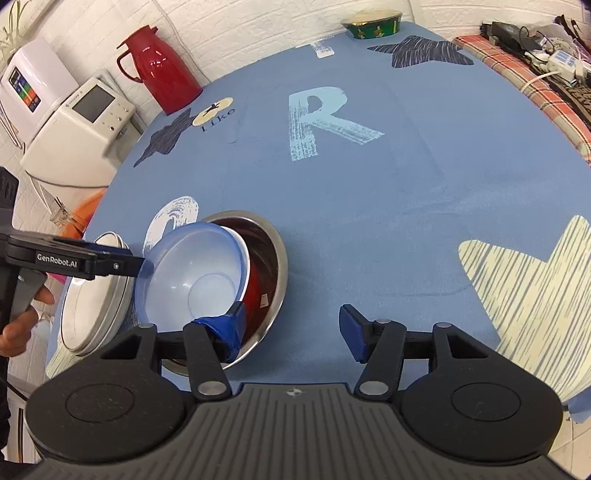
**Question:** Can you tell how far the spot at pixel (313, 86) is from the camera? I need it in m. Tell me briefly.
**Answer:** Its depth is about 0.442 m.

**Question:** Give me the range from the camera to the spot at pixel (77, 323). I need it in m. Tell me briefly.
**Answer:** I'd estimate 0.296 m.

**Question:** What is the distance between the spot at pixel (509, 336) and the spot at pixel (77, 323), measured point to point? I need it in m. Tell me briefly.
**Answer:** Around 0.497 m.

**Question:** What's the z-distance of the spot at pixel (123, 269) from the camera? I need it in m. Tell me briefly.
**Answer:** Its depth is about 0.192 m.

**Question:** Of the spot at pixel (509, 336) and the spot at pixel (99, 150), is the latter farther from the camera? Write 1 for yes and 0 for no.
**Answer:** 1

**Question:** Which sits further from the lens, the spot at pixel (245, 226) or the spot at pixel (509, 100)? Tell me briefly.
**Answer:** The more distant is the spot at pixel (509, 100).

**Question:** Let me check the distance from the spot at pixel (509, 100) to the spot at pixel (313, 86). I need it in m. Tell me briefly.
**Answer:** 0.332 m or so.

